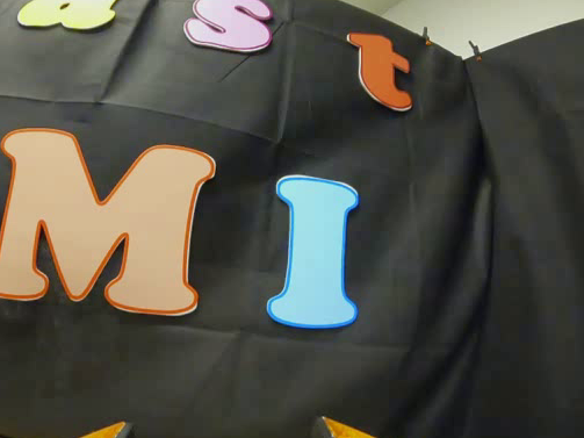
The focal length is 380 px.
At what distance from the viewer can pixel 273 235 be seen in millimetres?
633

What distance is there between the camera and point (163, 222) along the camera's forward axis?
55.1cm

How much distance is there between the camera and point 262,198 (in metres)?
0.643

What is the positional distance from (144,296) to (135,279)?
34 millimetres

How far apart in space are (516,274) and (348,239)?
0.489m

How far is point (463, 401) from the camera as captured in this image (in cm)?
75.2

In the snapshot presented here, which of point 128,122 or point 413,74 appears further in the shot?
point 413,74

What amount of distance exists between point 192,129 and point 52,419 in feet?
2.022

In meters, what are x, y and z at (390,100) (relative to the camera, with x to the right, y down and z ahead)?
(0.251, -0.333, 0.858)

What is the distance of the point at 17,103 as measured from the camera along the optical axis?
1.627 ft

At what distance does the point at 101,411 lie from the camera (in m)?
0.458

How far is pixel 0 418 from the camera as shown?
398mm

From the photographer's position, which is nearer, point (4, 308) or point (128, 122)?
point (4, 308)

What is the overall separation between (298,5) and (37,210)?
0.834 m

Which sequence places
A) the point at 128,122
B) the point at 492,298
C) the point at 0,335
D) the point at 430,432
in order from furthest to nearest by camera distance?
1. the point at 492,298
2. the point at 430,432
3. the point at 128,122
4. the point at 0,335

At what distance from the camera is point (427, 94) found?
37.16 inches

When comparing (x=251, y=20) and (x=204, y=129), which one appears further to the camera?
(x=251, y=20)

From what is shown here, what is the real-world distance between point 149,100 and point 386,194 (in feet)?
1.665

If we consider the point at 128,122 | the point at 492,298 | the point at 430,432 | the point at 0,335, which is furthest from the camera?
the point at 492,298

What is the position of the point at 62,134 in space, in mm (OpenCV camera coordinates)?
(-366, -173, 514)

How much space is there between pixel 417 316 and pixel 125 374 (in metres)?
0.567

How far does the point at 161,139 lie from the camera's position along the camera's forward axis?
0.584m

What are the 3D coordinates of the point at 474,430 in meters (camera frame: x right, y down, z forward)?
(0.498, 0.566, 0.717)
